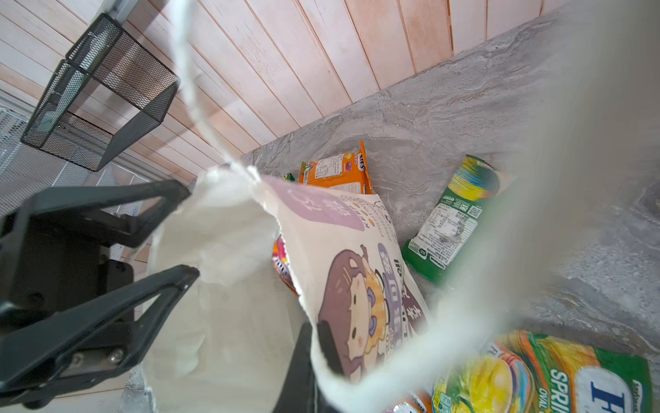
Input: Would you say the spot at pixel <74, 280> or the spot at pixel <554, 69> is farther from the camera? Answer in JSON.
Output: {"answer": "spot at pixel <554, 69>"}
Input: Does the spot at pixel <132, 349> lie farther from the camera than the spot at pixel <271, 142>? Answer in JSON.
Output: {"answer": false}
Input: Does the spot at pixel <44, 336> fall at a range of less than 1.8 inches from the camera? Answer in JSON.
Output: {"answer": false}
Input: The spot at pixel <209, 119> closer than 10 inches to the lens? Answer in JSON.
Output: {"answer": false}
